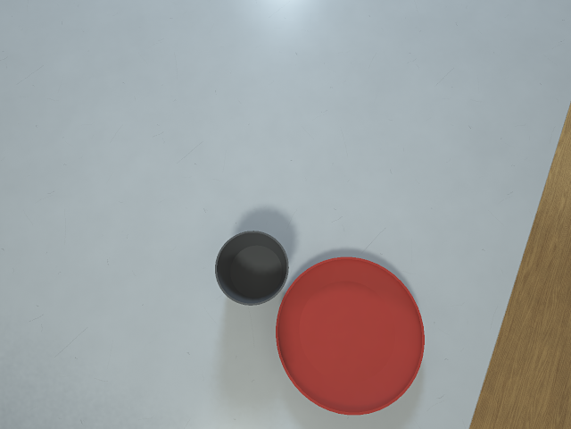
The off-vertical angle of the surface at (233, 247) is 6 degrees.
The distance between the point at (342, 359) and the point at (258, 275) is 4 in.
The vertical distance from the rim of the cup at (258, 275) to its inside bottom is 2 in.
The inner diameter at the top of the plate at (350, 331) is 5 in.
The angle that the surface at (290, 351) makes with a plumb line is 63 degrees.
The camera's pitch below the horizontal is 76 degrees.
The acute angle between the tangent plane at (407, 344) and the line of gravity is 65 degrees.
